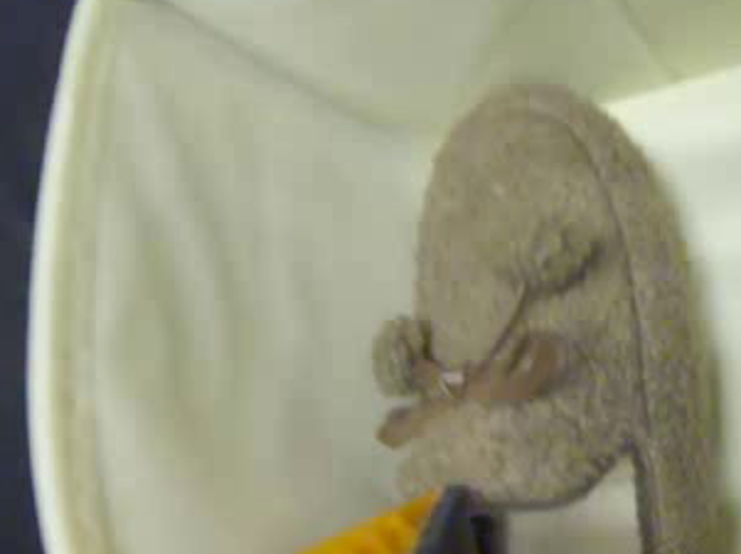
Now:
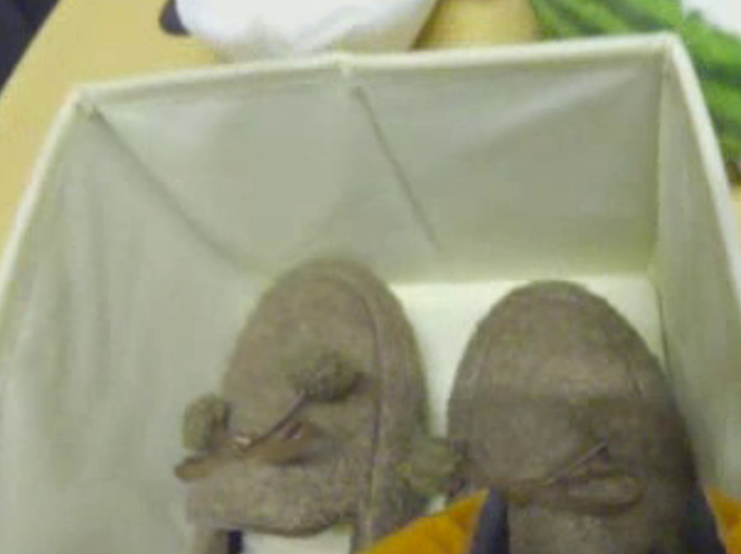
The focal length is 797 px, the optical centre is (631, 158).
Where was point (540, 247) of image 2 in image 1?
out of view
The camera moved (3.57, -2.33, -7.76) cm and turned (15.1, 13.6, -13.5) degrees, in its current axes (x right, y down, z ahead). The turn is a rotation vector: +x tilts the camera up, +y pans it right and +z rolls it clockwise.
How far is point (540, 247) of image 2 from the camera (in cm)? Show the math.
In image 1: out of view, so can't triangulate
Estimated depth ≈ 31.2 cm
